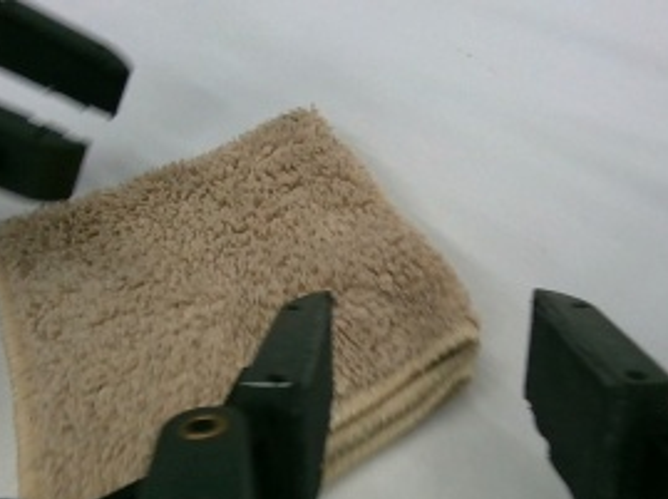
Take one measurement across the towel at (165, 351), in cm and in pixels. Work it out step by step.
Real size: about 12.8 cm
Endpoints: (16, 408), (434, 249)
Size in the image = sqrt((434 - 16)^2 + (408 - 249)^2) = 447 px
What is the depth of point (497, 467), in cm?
13.9
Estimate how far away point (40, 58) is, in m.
0.18
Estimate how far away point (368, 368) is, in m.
0.14
